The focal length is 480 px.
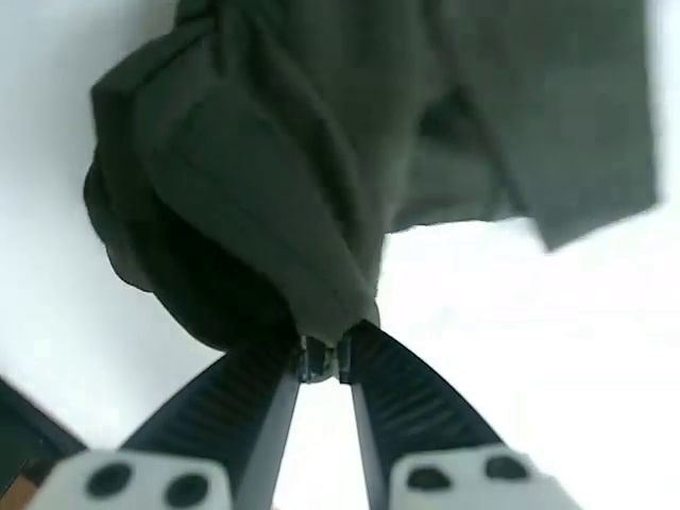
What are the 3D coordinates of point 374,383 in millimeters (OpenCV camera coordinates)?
(5, 28, 105)

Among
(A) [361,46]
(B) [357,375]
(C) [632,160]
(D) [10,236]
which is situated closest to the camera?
(B) [357,375]

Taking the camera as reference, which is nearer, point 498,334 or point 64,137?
point 64,137

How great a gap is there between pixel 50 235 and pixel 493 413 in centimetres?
19.6

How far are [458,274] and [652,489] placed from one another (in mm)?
162

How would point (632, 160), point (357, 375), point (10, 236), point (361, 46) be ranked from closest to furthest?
point (357, 375) → point (361, 46) → point (632, 160) → point (10, 236)

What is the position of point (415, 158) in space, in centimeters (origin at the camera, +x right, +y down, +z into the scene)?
(2.0, -3.0, 14.7)

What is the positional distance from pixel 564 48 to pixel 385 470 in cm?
12.2

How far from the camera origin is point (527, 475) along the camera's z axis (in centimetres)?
7.4

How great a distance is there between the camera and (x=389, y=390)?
0.333ft

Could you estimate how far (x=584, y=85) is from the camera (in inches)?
5.57

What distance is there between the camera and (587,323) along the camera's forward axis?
0.19 meters

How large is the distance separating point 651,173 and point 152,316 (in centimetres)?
19.0

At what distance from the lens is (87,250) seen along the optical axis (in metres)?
0.18

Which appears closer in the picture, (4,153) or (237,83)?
(237,83)

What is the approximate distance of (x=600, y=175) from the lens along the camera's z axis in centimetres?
15.3

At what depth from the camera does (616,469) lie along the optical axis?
0.23 meters

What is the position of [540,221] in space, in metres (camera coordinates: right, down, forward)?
(0.062, -0.011, 0.158)

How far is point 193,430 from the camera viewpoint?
0.09m

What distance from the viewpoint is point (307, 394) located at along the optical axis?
21.4cm

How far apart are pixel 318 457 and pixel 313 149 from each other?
0.16 m

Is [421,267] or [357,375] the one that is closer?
[357,375]

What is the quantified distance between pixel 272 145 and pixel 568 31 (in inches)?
3.46
